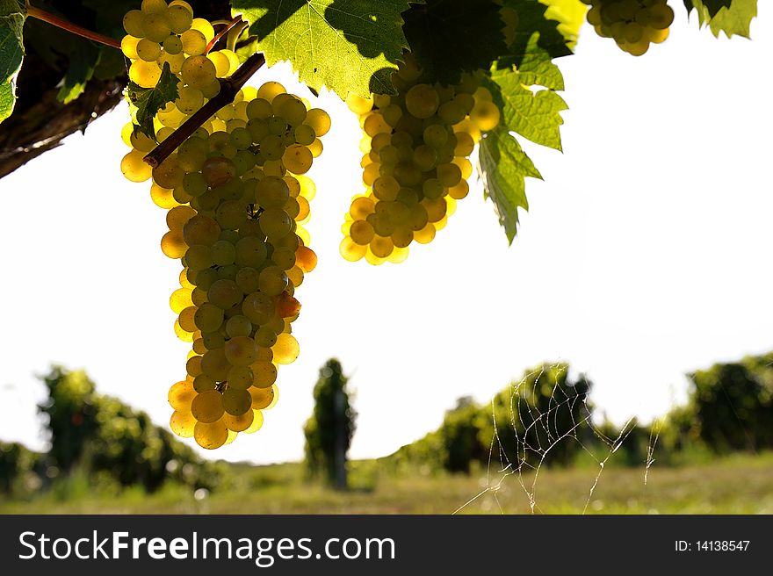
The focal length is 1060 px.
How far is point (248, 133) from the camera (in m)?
0.496
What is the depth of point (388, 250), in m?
0.587
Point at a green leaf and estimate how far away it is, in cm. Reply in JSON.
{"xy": [505, 176], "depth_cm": 63.3}
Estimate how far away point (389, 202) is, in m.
0.581
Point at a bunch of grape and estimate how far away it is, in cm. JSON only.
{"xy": [414, 162], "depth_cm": 58.1}
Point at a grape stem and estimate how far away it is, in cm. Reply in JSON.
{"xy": [206, 110], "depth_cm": 47.8}
